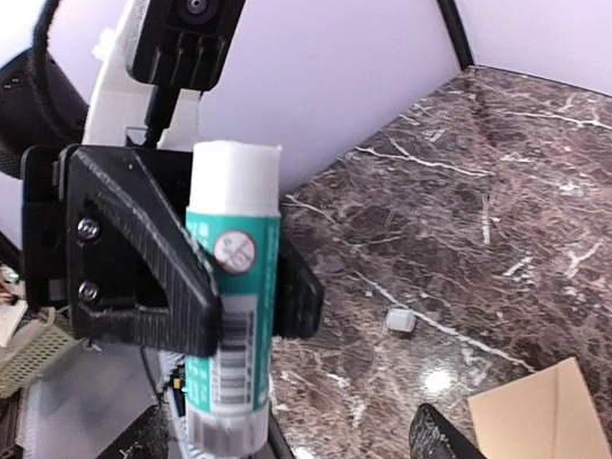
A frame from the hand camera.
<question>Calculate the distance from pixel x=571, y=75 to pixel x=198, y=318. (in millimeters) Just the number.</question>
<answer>782</answer>
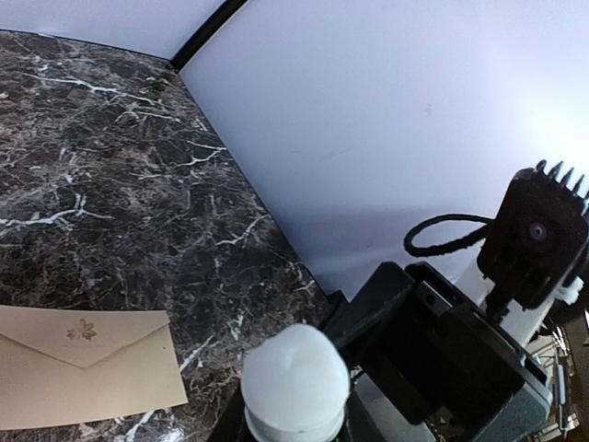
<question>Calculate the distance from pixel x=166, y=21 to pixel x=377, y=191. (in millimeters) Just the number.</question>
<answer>622</answer>
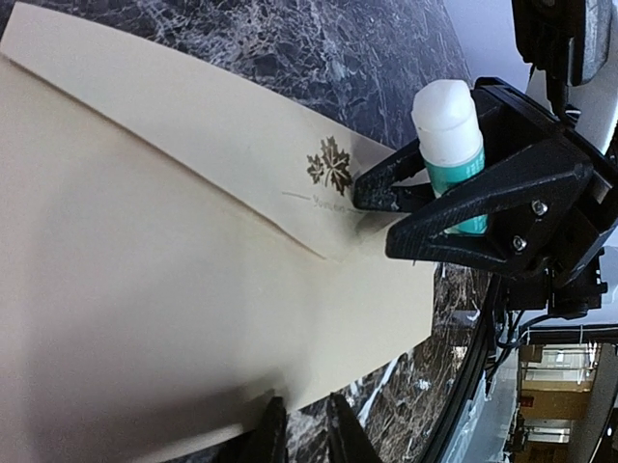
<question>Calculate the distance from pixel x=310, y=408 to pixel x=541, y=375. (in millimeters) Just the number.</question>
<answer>4945</answer>
